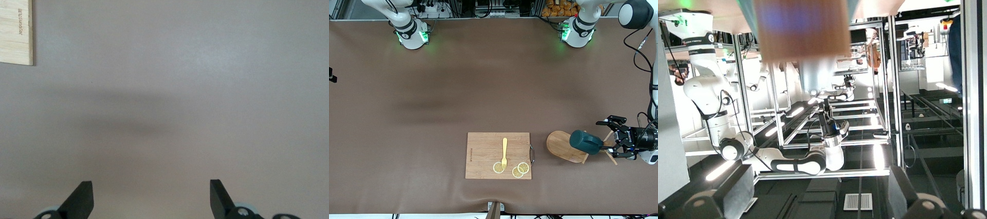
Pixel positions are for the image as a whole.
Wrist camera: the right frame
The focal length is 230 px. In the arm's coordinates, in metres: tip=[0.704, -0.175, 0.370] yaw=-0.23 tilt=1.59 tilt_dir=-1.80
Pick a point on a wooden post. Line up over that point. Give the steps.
Wooden post: pixel (800, 0)
Going straight down, the gripper lands at: (808, 89)
Offset right in the picture ≈ 0.008 m (measured in the arm's xy plane; from this camera angle, the point appears left of the landing spot)
Offset up in the picture ≈ 0.049 m
Picture right, in the arm's axes = (cos(yaw), sin(yaw)) = (cos(-0.23), sin(-0.23)) = (0.974, -0.228)
Picture up, in the arm's axes = (-sin(yaw), cos(yaw)) = (0.228, 0.974)
Move = offset right · picture right + offset up · picture up = 0.008 · (0.974, -0.228) + 0.049 · (0.228, 0.974) = (0.019, 0.046) m
Goal = tip + move = (0.704, -0.175) + (0.019, 0.046) = (0.723, -0.129) m
Distance to move = √(0.019² + 0.046²) = 0.050 m
Lined up already (within 0.02 m)? 0.050 ≥ 0.02, so no
